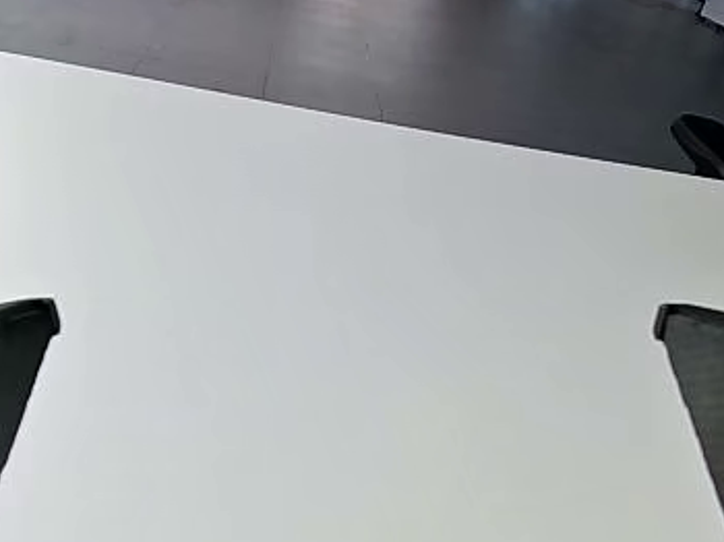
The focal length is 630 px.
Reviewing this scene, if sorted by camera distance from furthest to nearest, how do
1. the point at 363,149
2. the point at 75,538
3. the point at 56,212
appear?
the point at 363,149
the point at 56,212
the point at 75,538

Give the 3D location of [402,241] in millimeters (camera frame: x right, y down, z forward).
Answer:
(24, -18, 376)

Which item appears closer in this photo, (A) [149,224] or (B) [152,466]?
(B) [152,466]

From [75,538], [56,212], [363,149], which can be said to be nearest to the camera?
[75,538]

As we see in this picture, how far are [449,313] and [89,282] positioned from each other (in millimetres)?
174

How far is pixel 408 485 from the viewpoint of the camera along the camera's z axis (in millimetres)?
232

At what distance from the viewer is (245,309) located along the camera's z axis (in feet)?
0.967

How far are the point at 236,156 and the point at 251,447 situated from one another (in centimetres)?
24.1

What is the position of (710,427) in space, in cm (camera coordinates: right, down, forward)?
(4.7, 2.1, 8.5)

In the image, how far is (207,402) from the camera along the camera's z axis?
0.801 feet

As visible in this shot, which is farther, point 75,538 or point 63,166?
point 63,166

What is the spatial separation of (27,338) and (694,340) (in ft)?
0.316

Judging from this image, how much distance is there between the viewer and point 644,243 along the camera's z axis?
44.5 cm

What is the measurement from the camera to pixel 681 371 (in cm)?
9.4

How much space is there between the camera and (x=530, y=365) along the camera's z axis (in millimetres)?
304

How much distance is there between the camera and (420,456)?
24.4 centimetres

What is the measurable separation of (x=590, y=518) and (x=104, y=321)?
0.212 m

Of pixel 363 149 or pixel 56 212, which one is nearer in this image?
pixel 56 212

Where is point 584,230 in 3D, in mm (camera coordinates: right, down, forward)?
(156, -28, 440)

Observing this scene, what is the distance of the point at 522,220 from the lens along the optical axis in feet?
1.416

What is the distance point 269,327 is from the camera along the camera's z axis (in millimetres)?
287

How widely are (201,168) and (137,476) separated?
0.230 metres

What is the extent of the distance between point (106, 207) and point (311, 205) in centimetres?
11.7
